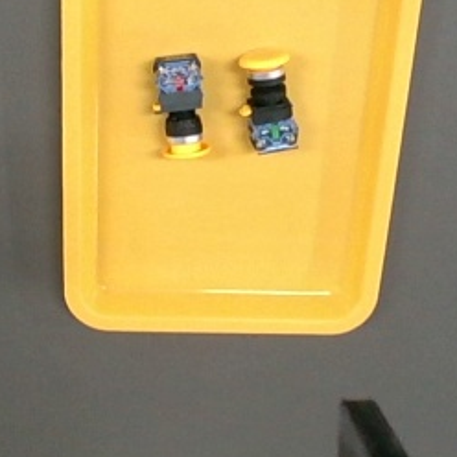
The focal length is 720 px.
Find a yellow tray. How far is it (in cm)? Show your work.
Position in the image: (234, 240)
Endpoints: (64, 123), (403, 128)
Apparent size = sqrt((403 - 64)^2 + (128 - 123)^2) = 339 px
True size: about 26.7 cm
Distance = focal length * true size / apparent size = 720 * 26.7 / 339 = 56.7 cm
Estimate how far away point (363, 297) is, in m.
0.613
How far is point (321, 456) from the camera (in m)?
0.694
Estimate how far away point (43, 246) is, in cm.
61.6
